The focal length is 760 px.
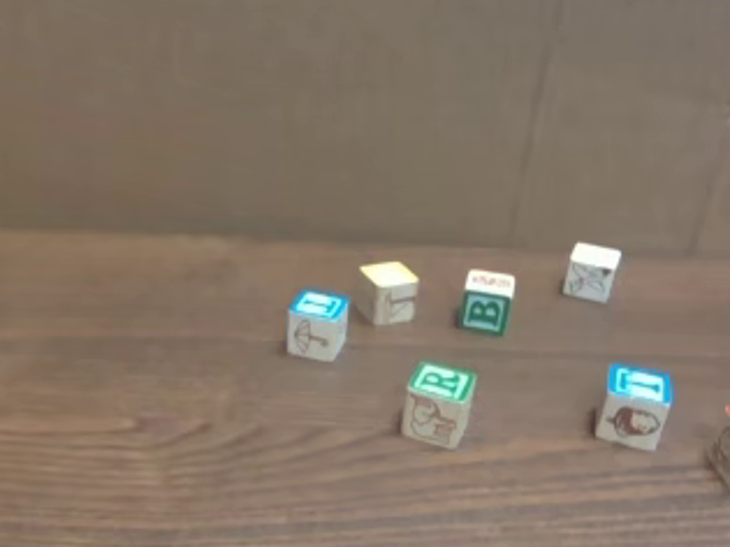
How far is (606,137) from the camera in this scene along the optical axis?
61.1 cm

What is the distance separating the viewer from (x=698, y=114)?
1.991ft

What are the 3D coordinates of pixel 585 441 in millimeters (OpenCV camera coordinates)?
(113, 88, 405)

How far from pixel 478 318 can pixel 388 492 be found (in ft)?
0.578

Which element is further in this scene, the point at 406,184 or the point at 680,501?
the point at 406,184

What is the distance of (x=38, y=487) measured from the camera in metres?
0.330

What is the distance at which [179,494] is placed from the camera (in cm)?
33.6

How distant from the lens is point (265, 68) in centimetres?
57.9

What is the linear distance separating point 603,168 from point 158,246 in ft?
1.164

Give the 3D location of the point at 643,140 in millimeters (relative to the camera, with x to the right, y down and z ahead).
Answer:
(208, -100, 613)

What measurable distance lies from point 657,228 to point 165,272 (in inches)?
15.59

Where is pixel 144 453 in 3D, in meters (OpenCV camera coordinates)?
(-0.110, 0.090, 0.361)

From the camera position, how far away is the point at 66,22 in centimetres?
56.0

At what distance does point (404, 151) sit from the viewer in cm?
61.1

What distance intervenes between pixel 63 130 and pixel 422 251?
12.11 inches

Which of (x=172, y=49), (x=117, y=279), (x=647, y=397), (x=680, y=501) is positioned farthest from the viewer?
(x=172, y=49)

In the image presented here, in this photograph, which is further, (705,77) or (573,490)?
(705,77)

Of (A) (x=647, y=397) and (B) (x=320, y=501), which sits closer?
(B) (x=320, y=501)

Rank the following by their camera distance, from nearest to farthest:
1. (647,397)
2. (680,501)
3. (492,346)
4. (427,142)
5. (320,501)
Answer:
(320,501), (680,501), (647,397), (492,346), (427,142)

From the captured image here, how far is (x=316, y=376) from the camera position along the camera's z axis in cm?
43.7

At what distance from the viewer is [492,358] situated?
1.557 ft

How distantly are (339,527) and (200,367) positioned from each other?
149 mm

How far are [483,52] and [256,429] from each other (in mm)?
339
